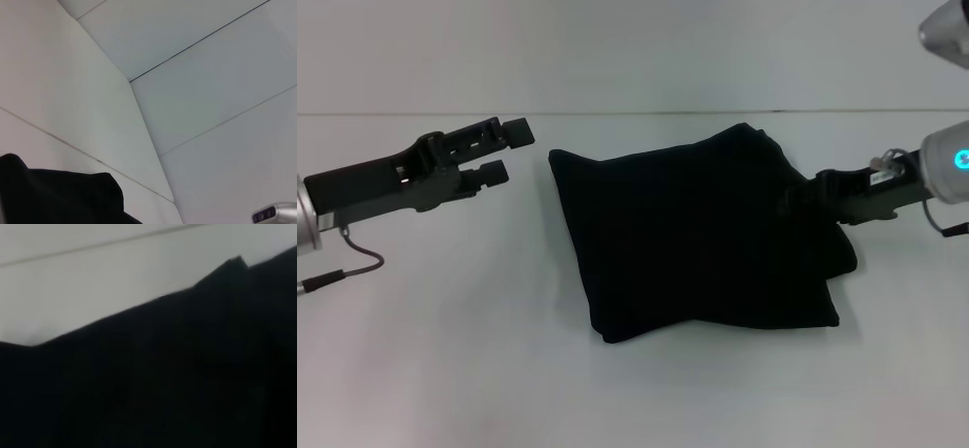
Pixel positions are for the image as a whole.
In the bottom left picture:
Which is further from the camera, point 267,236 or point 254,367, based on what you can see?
point 267,236

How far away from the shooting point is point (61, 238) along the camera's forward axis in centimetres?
42.1

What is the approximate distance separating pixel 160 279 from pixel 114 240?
0.225 feet

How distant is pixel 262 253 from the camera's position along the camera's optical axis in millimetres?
301

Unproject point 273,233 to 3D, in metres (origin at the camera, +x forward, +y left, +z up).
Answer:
(0.303, -0.084, 0.069)

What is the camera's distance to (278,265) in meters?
0.290

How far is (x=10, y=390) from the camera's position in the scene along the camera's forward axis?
0.327m

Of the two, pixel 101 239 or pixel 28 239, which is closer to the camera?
pixel 101 239

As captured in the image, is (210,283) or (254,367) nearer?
(254,367)

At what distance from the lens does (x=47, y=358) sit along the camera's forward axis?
345mm

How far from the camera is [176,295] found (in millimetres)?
318

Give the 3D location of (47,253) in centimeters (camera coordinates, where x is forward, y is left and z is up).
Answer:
(42.3, 9.3, 7.6)

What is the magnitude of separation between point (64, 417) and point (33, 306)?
0.421ft

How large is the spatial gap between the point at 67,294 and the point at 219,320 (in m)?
0.156

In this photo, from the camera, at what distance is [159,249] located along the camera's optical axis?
0.351 m

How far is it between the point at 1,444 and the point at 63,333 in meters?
0.102

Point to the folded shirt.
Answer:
[167,405]

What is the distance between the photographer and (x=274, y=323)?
26.9 cm
